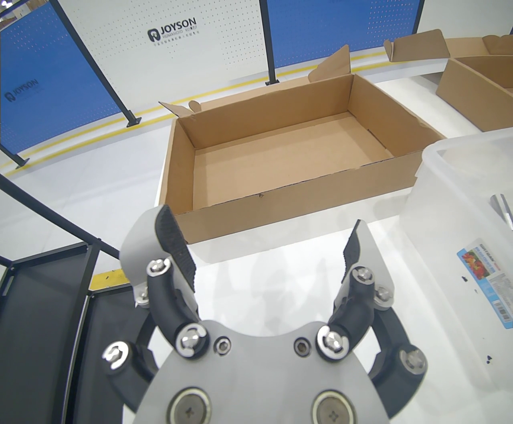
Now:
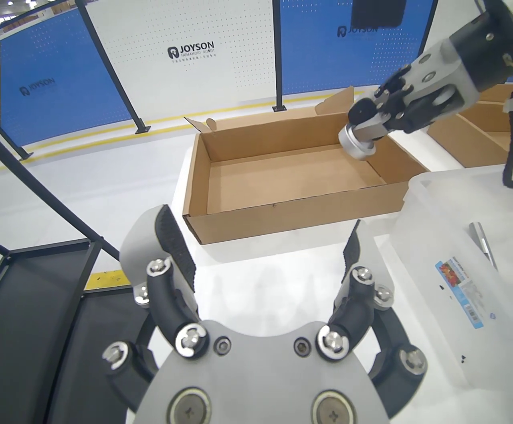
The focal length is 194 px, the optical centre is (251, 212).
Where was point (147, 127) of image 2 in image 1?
[138, 119]
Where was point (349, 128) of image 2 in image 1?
moved
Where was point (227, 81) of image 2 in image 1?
[215, 59]
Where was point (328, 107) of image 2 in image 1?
[322, 72]
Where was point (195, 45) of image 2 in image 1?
[176, 24]
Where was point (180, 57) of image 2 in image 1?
[161, 39]
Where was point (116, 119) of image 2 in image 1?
[105, 113]
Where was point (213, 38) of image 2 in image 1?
[194, 14]
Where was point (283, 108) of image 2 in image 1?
[276, 82]
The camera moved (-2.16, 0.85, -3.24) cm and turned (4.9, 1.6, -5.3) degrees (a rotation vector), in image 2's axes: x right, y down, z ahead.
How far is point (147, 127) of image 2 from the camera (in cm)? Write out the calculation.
Same point in image 1: (138, 119)
Lens distortion: small
Corrected for the turn = (138, 119) rotated by (-4.9, -1.6, 5.3) degrees = (143, 127)
Shift in x = 143 − 147 = -4 px, too small to triangulate
Depth by eye ≈ 166.9 cm
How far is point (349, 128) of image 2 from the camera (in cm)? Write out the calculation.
Same point in image 1: it moved, so can't triangulate
Depth by eye ≈ 23.2 cm
